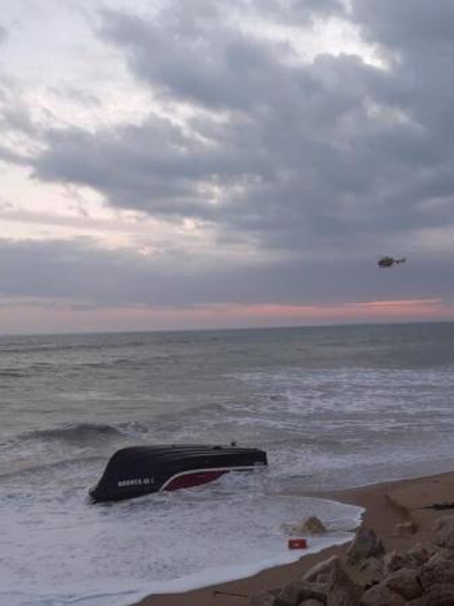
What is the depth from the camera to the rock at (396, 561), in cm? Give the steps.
Edge pixels: (383, 570), (413, 559)
Actual span across the view ~ 31.8 cm
Span in pixels = sqrt((413 - 383)**2 + (570 - 559)**2) = 32 px
Focal length ~ 700 px
Distance from the camera = focal length * actual span / span in pixels = 700 * 31.8 / 32 = 695.6 cm
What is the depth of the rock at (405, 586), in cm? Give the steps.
Edge pixels: (384, 583), (420, 583)
Actual span across the view ~ 28.9 cm
Span in pixels = 420 - 384 = 36 px
Distance from the camera = focal length * actual span / span in pixels = 700 * 28.9 / 36 = 561.9 cm
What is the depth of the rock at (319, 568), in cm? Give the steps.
Edge pixels: (304, 580), (338, 556)
Actual span across the view ~ 42.3 cm
Span in pixels = sqrt((338 - 304)**2 + (580 - 556)**2) = 42 px
Distance from the camera = focal length * actual span / span in pixels = 700 * 42.3 / 42 = 705.0 cm
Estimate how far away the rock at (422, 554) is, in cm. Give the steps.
Edge pixels: (405, 553), (434, 553)
Actual span across the view ~ 29.5 cm
Span in pixels = 434 - 405 = 29 px
Distance from the camera = focal length * actual span / span in pixels = 700 * 29.5 / 29 = 712.1 cm
